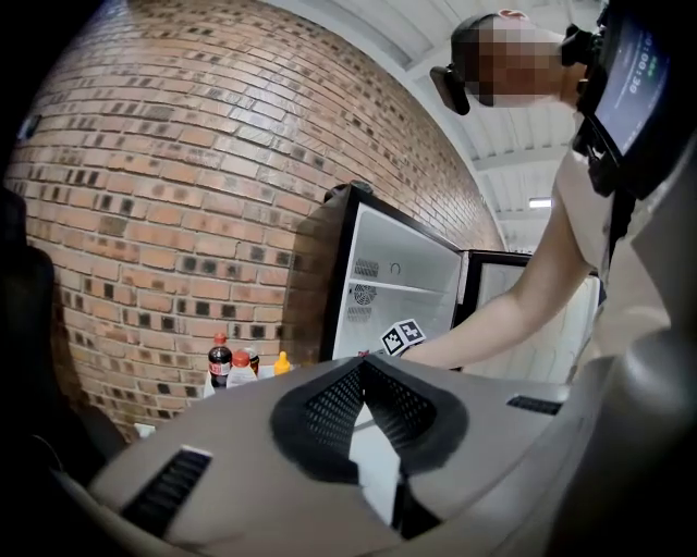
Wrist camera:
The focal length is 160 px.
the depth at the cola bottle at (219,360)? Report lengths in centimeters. 29.0 cm
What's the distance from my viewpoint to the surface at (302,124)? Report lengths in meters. 0.458 m
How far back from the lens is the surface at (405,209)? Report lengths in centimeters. 84.0 cm
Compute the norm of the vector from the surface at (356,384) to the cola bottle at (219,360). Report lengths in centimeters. 40.4 cm
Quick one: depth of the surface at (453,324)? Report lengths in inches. 17.2 in
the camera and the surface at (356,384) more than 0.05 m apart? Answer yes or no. Yes
